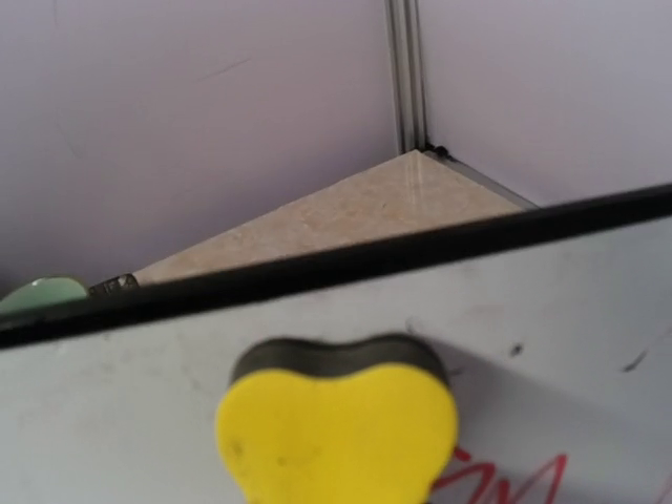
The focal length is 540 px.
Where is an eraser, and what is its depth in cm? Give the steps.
Location: (336, 431)
Edge pixels: (216, 418), (458, 418)
Apparent size = 458 - 216 = 242 px
Physical size ≈ 3.7 cm
Depth = focal length × physical size / apparent size = 540 × 3.7 / 242 = 8.3 cm
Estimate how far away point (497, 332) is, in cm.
9.8
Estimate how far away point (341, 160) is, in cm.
74.9
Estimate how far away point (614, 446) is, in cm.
10.5
